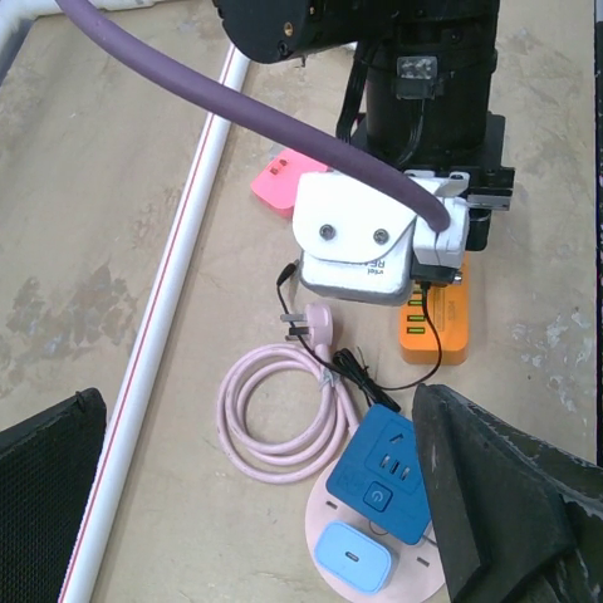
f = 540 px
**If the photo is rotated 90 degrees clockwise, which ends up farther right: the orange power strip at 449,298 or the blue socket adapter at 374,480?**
The orange power strip.

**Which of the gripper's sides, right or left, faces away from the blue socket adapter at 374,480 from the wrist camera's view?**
Left.

